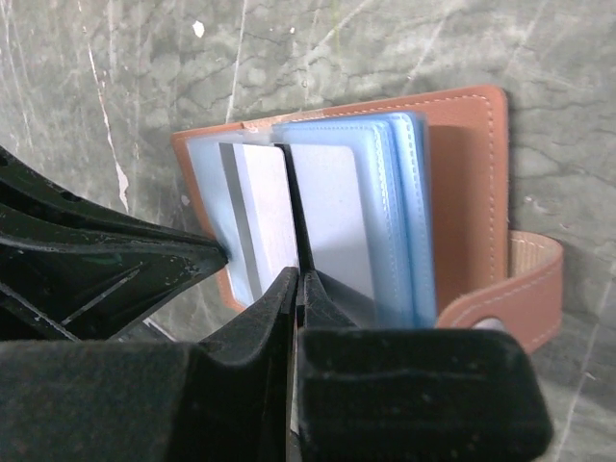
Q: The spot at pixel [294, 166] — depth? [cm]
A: Roughly 13.1 cm.
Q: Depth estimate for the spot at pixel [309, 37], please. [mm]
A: Roughly 130 mm.
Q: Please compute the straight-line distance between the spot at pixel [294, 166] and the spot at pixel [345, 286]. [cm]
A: Roughly 4.4 cm.
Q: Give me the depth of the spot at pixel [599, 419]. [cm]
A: Roughly 11.2 cm.
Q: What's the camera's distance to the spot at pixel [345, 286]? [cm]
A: Roughly 12.9 cm.
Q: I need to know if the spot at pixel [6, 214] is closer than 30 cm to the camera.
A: Yes.
